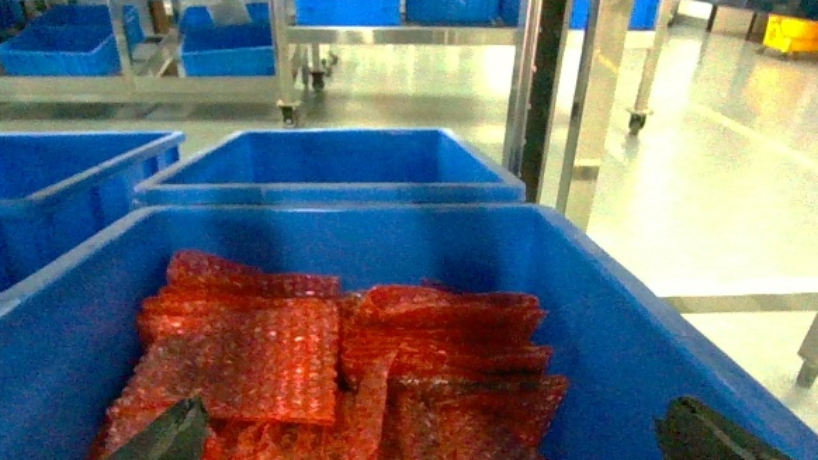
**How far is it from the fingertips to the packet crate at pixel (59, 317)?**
11.5 in

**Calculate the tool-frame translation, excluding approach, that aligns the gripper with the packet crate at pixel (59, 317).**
7.7 in to the left, 4.2 in down

